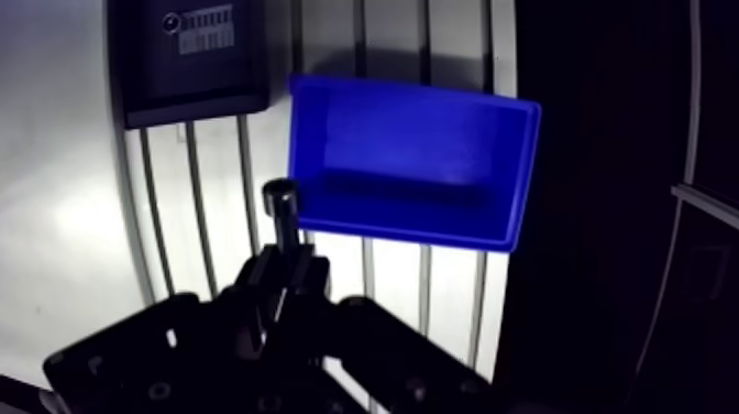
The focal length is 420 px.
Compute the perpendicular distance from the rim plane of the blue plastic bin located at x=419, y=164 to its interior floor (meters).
0.07
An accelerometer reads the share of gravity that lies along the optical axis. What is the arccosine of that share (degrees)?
17
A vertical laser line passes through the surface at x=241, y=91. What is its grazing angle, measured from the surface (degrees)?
27
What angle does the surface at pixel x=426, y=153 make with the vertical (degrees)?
86
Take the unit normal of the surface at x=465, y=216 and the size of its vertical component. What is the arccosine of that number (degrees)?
86
